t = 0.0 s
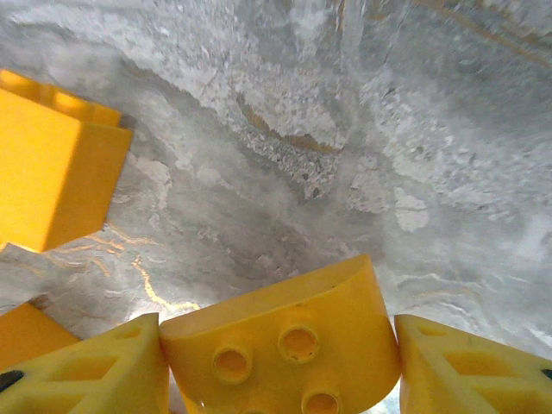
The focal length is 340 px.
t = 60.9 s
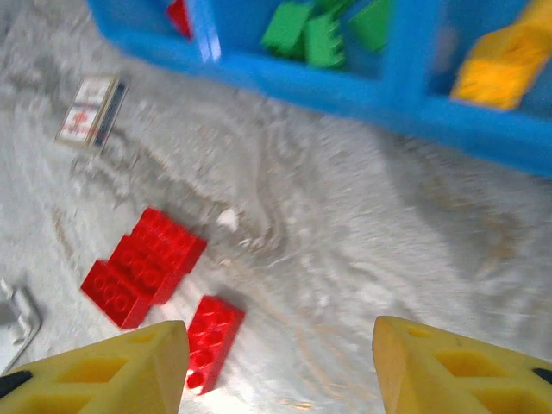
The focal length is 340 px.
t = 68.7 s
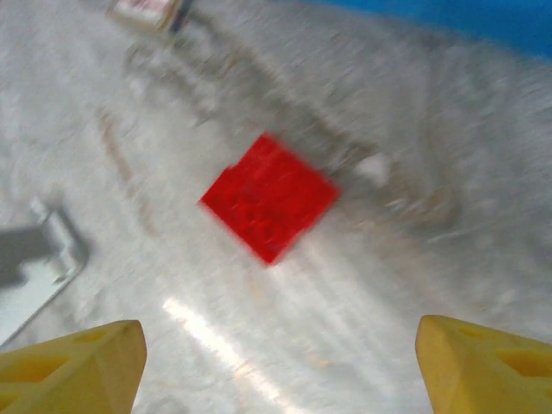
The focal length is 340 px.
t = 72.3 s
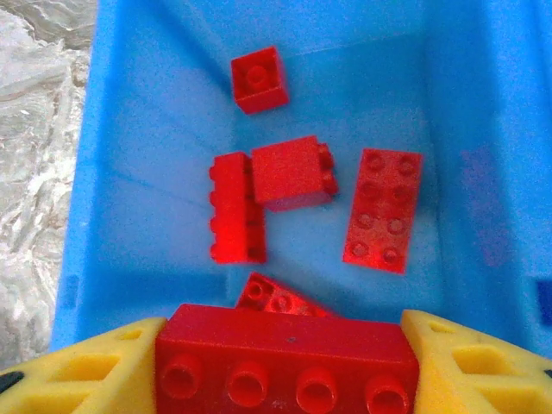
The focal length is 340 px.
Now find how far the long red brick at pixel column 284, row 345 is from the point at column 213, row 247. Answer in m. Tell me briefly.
The distance is about 0.127 m.
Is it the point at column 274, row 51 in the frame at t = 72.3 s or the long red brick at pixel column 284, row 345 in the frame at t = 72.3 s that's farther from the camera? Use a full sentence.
The point at column 274, row 51 in the frame at t = 72.3 s is the farther one.
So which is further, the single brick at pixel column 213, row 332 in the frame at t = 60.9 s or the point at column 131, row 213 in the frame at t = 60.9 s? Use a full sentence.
It's the point at column 131, row 213 in the frame at t = 60.9 s.
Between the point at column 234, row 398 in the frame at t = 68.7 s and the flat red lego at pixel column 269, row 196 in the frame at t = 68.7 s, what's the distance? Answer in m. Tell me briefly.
approx 0.134 m
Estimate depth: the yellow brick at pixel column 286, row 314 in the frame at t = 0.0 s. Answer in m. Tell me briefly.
Close to 0.078 m.
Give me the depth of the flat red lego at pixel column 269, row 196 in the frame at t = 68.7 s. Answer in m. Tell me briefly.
Around 0.212 m.
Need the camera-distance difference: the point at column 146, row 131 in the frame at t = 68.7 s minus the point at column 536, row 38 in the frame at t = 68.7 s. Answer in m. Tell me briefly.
I'd say 0.097 m.
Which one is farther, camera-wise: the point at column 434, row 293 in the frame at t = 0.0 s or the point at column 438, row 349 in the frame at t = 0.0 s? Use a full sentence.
The point at column 434, row 293 in the frame at t = 0.0 s is deeper.
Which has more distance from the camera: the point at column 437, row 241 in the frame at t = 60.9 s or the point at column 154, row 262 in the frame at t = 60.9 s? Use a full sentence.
The point at column 154, row 262 in the frame at t = 60.9 s is the farther one.
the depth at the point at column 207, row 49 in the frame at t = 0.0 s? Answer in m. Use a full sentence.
The camera is 0.113 m from the point at column 207, row 49 in the frame at t = 0.0 s.
